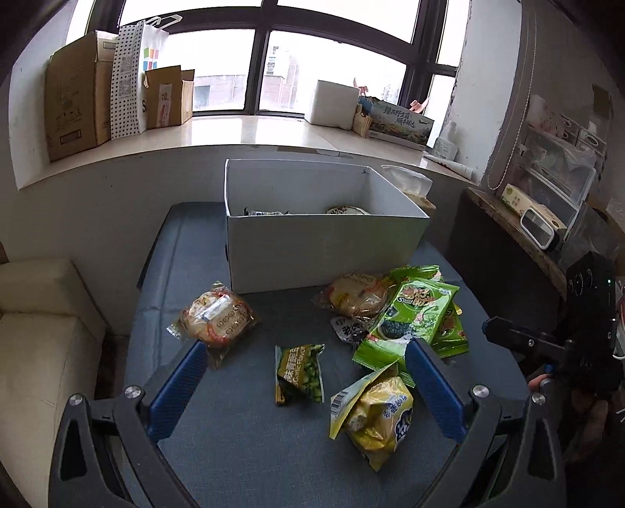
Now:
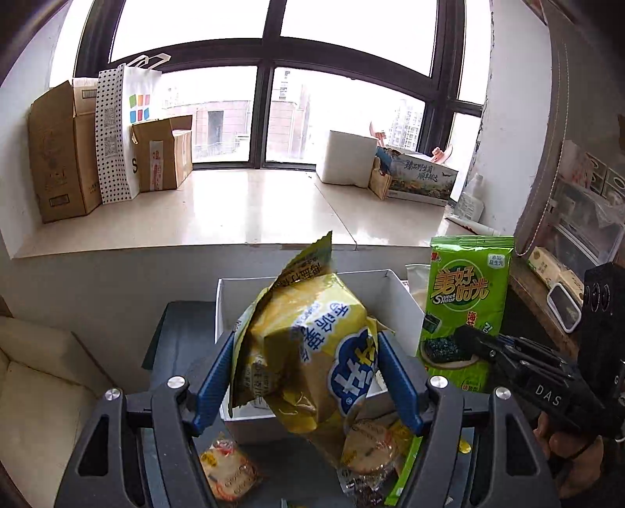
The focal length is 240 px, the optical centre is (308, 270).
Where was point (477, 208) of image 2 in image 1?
[451, 150]
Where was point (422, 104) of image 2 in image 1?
[403, 66]
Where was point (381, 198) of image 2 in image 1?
[362, 137]
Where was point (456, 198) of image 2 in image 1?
[432, 145]
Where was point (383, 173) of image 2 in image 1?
[364, 115]
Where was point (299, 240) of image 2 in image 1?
[292, 144]
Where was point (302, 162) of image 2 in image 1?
[292, 111]
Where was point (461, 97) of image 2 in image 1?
[439, 61]
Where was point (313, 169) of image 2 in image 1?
[302, 117]
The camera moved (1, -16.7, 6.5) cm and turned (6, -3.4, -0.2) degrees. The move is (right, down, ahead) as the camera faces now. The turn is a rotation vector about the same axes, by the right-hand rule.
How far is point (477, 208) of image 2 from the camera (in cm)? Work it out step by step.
Match in image 1: (451, 150)
Lens distortion: too large to triangulate
Depth: about 64.4 cm
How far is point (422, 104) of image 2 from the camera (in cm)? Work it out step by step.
Match in image 1: (403, 66)
Lens distortion: too large to triangulate
Depth: about 78.5 cm
